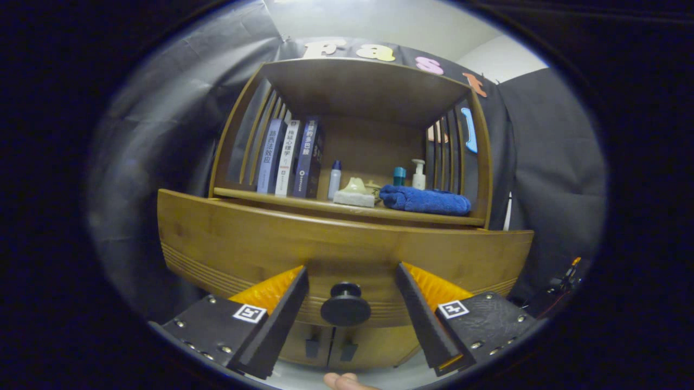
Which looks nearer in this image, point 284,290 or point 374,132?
point 284,290

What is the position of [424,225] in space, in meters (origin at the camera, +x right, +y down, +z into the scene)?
(0.125, 0.045, 0.284)

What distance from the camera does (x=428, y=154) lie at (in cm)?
59.1

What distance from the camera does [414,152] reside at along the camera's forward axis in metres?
0.629

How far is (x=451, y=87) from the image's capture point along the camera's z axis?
31.8 centimetres

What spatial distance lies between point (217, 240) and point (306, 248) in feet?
0.349

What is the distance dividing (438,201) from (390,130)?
17.43 inches

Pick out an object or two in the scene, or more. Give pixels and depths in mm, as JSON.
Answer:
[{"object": "round dark knob", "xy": [345, 305], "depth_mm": 110}, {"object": "folded blue towel", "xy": [425, 200], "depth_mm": 314}, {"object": "tabletop", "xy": [303, 203], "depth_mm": 265}, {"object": "small bottle", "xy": [334, 180], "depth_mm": 523}, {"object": "wooden drawer", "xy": [227, 244], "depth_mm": 150}, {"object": "pale sponge-like block", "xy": [353, 198], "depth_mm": 292}]

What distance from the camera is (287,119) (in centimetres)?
56.6

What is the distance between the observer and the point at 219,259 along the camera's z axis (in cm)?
14.9

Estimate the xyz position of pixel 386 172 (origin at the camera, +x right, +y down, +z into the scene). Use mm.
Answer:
(127, -124, 629)

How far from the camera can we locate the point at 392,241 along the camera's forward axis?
15.6 cm

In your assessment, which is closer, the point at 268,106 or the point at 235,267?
the point at 235,267

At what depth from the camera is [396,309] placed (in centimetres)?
15.4

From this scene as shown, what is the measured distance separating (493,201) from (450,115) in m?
0.634

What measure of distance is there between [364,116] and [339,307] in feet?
2.214

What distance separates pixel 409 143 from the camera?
2.061ft

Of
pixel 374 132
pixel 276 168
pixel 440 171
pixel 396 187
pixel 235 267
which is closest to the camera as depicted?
pixel 235 267
